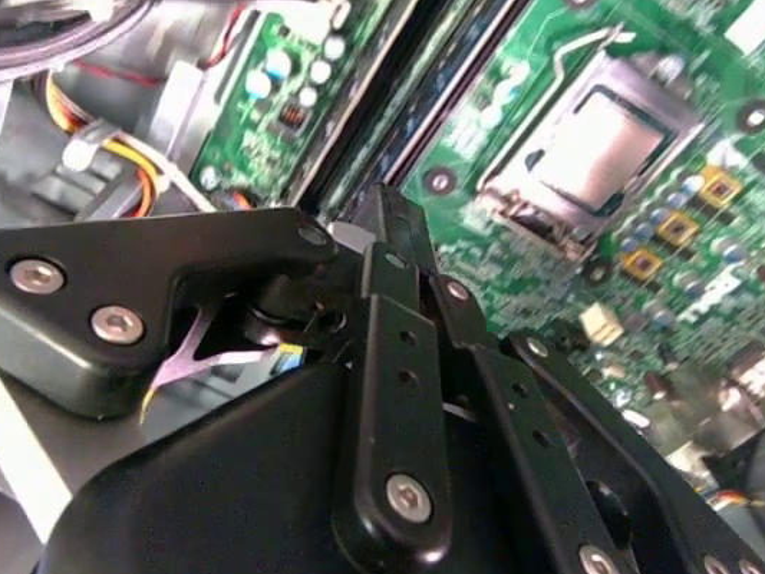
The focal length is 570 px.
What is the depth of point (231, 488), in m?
0.064
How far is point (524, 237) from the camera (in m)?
0.217
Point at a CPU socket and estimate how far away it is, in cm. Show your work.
Pixel: (615, 126)
Endpoints: (523, 233), (658, 82)
Size in the image = √((658 − 523)² + (233 − 82)²) = 203 px
Physical size ≈ 6.7 cm
Depth = focal length × physical size / size in the image = 570 × 6.7 / 203 = 18.8 cm
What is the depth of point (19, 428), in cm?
6.9
